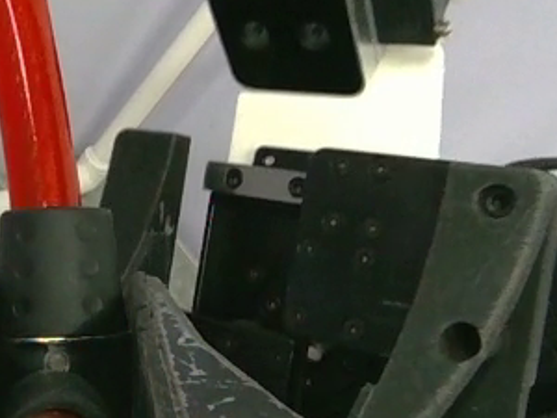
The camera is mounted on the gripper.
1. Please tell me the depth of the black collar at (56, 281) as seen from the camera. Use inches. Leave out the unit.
4.8
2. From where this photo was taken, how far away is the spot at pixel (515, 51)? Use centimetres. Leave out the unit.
74.8
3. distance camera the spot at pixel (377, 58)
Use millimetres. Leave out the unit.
232
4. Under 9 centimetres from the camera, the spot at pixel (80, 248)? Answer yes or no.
No.
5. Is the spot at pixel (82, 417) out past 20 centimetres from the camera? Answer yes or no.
No.
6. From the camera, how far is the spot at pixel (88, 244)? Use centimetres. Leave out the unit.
12.6
